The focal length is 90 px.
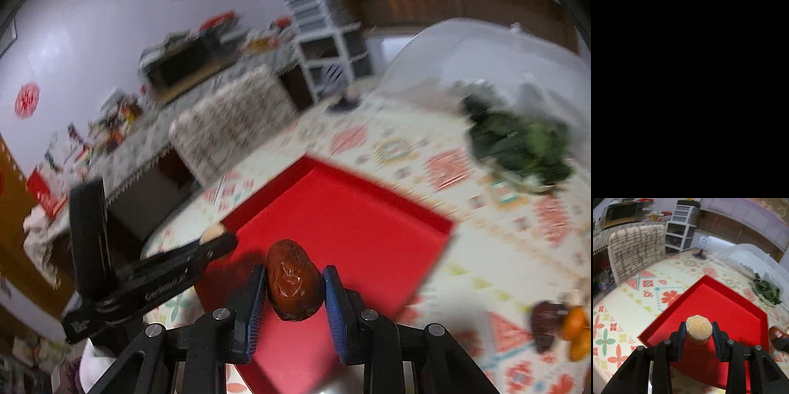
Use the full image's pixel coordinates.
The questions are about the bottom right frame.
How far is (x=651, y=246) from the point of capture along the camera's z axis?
0.465 meters

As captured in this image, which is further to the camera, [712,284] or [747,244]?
[747,244]

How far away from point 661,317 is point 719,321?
5.00 inches

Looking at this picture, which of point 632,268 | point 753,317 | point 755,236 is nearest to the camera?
point 753,317

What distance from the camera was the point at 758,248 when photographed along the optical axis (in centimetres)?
41.0

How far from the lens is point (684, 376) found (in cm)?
10.2

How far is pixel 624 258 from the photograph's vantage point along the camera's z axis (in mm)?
334

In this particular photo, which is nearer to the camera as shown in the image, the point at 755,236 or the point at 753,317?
the point at 753,317

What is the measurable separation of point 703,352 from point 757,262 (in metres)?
0.582

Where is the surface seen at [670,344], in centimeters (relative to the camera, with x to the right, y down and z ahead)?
(-1.9, 4.3, 7.3)

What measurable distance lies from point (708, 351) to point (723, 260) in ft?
1.460

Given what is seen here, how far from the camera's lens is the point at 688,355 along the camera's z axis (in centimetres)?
12.9

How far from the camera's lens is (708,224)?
1.213 metres

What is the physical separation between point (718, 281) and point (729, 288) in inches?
1.44

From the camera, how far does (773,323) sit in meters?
0.237

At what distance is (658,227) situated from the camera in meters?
0.433

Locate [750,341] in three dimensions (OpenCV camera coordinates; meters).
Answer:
(0.141, 0.109, 0.169)
